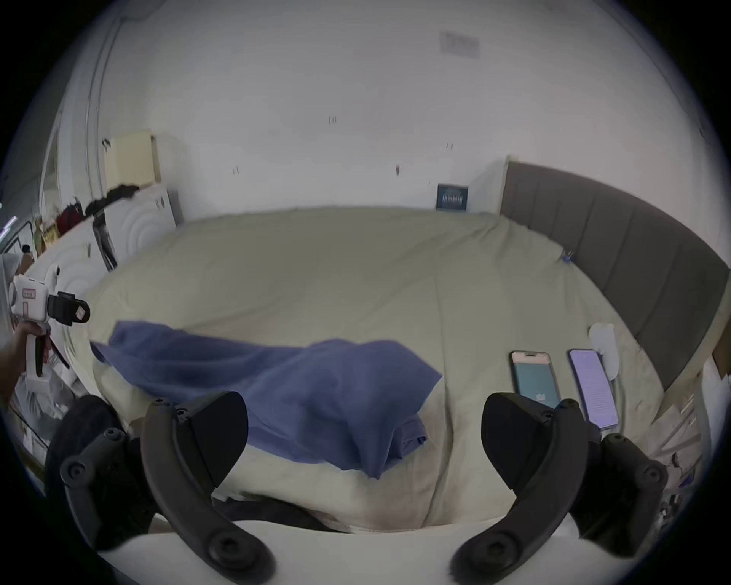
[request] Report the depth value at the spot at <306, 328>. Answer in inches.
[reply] 13.6
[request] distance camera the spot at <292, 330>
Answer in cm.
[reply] 34.0
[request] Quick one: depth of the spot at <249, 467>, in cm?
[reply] 16.8
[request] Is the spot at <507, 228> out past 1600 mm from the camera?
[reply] Nope
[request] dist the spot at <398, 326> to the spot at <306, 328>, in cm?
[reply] 15.2
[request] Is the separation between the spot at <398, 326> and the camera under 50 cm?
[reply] Yep
